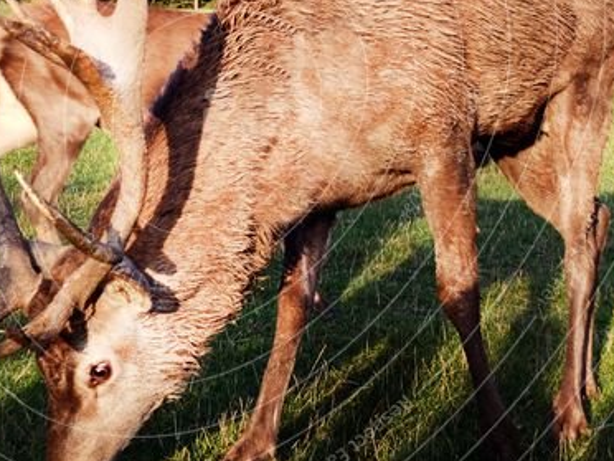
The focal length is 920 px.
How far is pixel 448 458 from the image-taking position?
3.94 metres

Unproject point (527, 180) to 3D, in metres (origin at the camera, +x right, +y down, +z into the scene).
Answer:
(1.25, -0.29, 5.39)

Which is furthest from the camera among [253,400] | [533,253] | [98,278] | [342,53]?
[533,253]

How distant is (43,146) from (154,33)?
1.04m

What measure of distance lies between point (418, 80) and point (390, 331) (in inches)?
81.9

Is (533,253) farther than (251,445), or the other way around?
(533,253)

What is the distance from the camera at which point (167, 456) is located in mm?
3918

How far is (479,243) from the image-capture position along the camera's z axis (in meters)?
7.44

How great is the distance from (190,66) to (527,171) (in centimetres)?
249

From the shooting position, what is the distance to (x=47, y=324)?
3.07 meters

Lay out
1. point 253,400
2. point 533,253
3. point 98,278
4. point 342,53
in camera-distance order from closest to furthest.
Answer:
point 98,278 → point 342,53 → point 253,400 → point 533,253

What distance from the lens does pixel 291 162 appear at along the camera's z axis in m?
3.56

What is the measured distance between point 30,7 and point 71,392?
3.33 metres

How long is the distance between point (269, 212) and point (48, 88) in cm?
293

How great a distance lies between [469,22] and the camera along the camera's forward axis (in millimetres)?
4108

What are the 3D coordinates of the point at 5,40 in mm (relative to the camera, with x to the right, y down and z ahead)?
(-1983, -1249, 5830)

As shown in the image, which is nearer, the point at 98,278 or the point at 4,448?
the point at 98,278

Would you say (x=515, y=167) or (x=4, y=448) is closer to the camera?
(x=4, y=448)

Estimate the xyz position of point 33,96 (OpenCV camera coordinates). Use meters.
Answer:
(-1.79, -0.88, 5.85)

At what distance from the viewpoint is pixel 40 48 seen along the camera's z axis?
285cm

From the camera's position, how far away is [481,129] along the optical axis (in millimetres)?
4375

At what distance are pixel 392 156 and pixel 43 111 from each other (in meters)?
2.96

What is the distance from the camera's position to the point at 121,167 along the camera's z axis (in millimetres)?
3205
